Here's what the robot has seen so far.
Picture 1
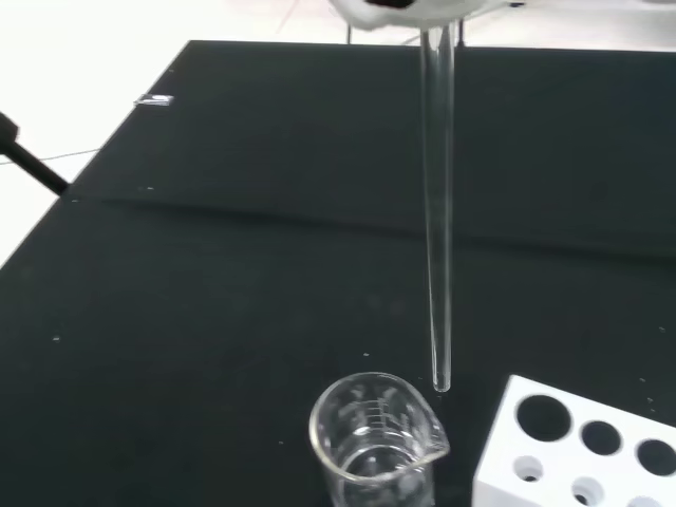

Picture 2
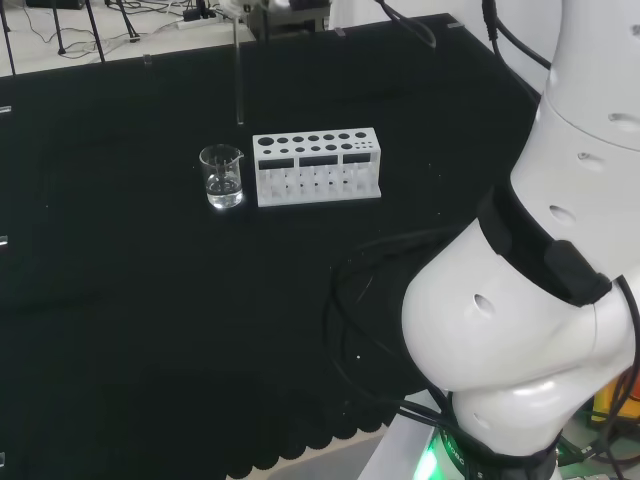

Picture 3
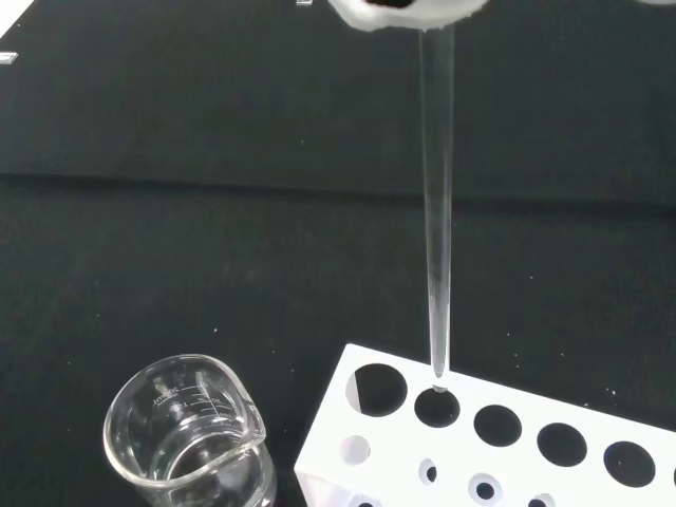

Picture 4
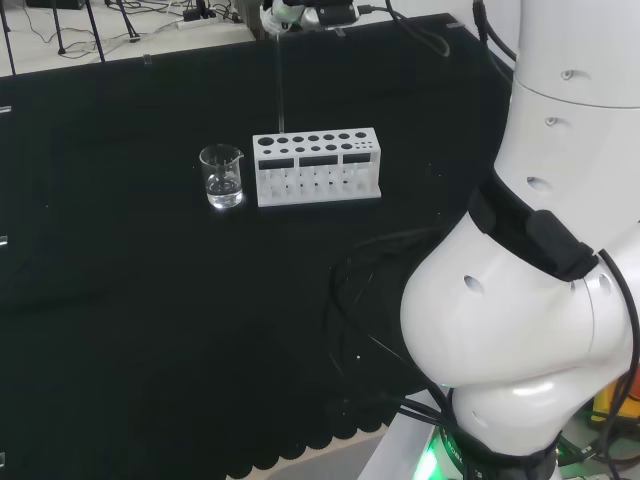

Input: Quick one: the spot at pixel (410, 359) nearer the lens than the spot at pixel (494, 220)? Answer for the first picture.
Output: yes
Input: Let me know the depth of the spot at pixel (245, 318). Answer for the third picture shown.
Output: 18.3 inches
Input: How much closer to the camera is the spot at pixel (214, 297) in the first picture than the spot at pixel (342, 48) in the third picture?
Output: 3.9 inches
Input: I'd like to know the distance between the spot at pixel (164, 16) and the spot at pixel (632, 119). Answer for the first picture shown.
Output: 76.8 inches
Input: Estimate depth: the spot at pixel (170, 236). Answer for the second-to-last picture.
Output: 20.6 inches
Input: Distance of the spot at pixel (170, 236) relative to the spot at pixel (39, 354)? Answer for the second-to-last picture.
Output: 5.1 inches
